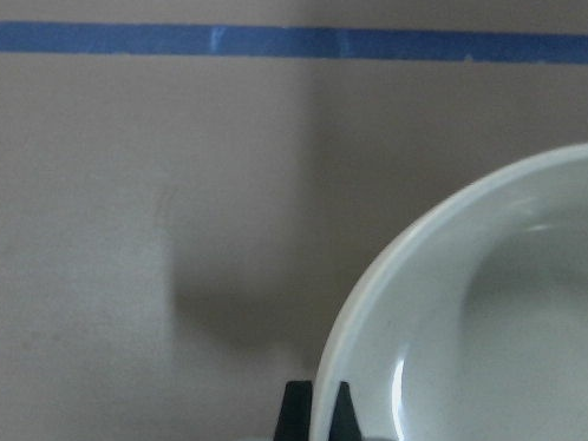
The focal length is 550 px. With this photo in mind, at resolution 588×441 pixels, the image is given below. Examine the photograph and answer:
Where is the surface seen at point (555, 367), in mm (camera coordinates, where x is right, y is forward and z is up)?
(88, 190, -50)

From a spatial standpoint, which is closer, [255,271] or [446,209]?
[446,209]

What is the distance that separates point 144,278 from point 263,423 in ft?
0.225

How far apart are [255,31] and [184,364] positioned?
11.8 cm

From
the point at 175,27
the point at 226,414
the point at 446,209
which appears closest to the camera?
the point at 446,209

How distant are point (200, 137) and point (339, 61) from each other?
0.175ft

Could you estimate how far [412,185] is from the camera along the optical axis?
0.636 ft

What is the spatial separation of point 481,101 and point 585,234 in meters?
0.055

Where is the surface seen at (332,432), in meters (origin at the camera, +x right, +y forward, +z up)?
(0.009, 0.124, -0.047)

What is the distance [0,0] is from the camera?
0.568 feet

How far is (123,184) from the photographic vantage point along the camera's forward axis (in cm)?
18.6

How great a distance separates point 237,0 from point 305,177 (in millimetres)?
62

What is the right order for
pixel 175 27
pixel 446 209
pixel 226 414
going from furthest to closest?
pixel 226 414 → pixel 175 27 → pixel 446 209

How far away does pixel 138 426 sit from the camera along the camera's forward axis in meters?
0.197

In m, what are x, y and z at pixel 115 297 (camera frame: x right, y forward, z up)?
(-0.062, 0.191, -0.027)

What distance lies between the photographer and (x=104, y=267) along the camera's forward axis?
189 mm

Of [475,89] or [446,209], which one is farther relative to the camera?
[475,89]

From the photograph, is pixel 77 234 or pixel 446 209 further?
pixel 77 234

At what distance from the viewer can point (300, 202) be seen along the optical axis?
0.628ft

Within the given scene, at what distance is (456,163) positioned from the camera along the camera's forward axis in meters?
0.194

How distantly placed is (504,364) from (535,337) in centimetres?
1.4

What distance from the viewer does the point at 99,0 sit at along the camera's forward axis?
17.6 centimetres

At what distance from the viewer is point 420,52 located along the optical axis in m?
0.187
